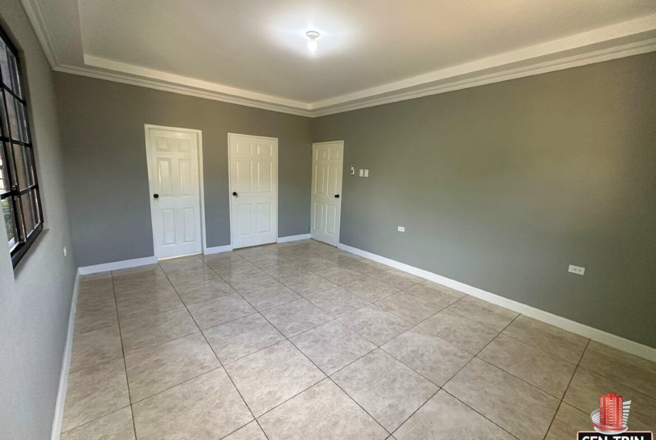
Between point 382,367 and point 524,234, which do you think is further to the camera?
point 524,234

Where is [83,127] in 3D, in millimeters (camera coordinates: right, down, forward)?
(-3101, -1172, 3438)

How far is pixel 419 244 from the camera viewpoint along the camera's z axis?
4.02 meters

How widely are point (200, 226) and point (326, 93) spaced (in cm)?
309

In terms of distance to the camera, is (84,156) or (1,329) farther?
(84,156)

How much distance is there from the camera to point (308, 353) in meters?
2.29

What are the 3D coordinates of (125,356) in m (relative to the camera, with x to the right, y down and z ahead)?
(-1.63, 1.09, 2.18)

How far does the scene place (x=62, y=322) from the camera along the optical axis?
2100mm

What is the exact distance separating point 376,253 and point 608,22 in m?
3.60

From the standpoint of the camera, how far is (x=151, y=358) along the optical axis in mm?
2162

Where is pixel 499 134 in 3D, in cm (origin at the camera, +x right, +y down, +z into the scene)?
(196, -98, 311)

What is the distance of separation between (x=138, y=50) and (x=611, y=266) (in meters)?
5.25

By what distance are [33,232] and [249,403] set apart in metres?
1.81

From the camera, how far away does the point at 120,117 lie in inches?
144

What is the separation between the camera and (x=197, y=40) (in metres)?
2.68

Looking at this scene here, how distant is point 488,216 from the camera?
3.28m

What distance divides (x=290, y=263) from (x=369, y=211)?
162cm

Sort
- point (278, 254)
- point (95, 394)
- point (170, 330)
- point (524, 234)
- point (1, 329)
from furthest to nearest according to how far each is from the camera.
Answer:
1. point (278, 254)
2. point (524, 234)
3. point (170, 330)
4. point (95, 394)
5. point (1, 329)

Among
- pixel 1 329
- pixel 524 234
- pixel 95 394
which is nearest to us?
pixel 1 329

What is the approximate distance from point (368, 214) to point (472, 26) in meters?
2.93

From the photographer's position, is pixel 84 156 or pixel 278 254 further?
pixel 278 254

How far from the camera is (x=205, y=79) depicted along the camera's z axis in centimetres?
385

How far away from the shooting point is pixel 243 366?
2.11m
